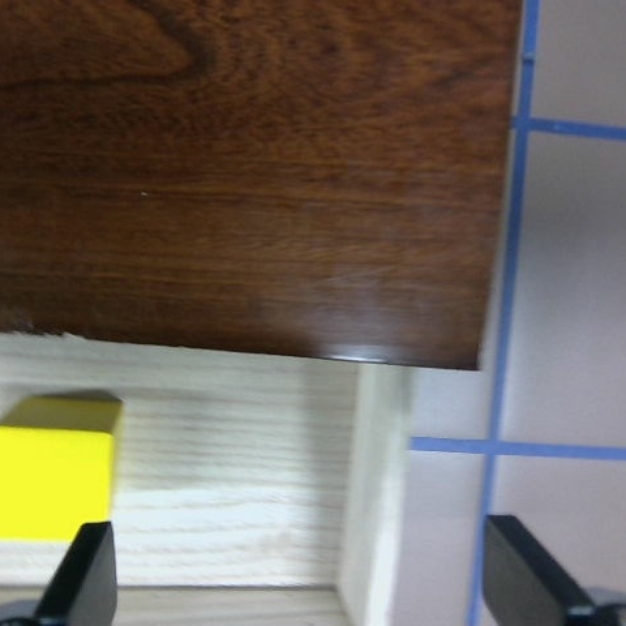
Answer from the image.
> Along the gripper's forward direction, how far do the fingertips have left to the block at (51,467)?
About 9.8 cm.
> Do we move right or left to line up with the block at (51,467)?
Left.
